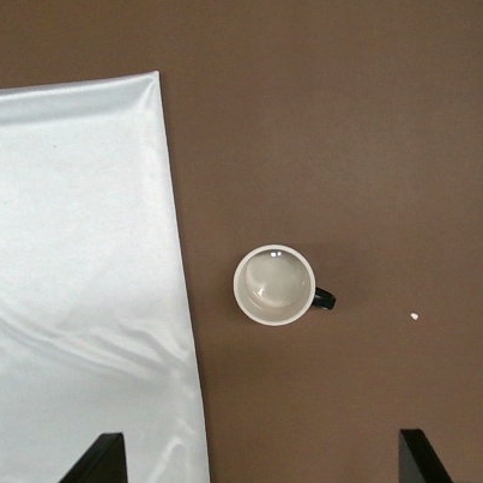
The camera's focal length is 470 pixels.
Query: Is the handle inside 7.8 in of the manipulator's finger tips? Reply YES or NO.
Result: NO
